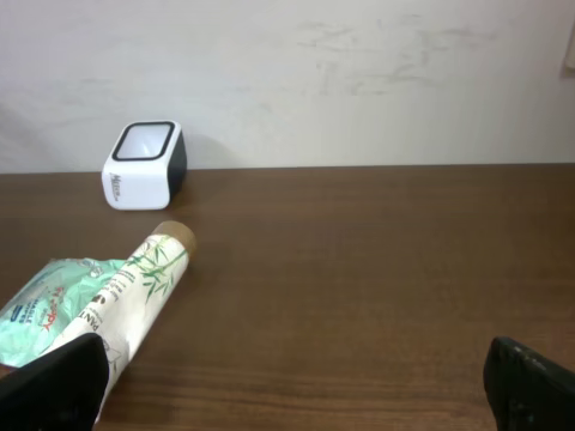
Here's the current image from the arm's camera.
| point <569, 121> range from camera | 55.0 centimeters |
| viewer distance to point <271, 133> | 60.5 centimeters |
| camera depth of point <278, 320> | 33.9 centimeters |
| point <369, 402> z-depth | 26.6 centimeters |
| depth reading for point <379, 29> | 51.3 centimeters |
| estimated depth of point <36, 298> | 32.7 centimeters |
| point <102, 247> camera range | 45.9 centimeters |
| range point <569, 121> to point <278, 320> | 51.8 centimeters |
